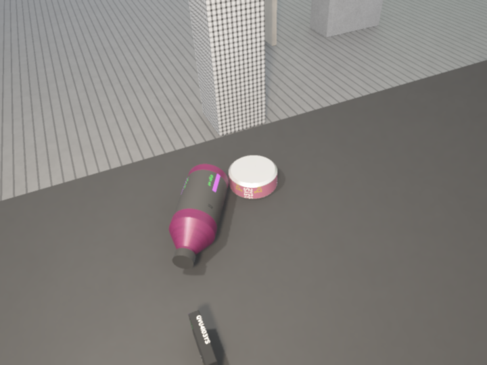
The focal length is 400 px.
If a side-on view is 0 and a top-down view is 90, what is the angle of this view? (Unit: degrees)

About 41 deg.

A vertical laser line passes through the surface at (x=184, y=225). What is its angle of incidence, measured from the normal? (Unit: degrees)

About 34 deg.

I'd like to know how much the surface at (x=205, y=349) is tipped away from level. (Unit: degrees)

About 0 deg.

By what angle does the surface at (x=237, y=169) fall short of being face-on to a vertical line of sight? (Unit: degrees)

About 0 deg.

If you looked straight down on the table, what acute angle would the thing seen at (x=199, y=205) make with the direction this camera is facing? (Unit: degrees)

About 10 deg.

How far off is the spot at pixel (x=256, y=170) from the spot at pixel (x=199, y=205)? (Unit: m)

About 0.15 meters.

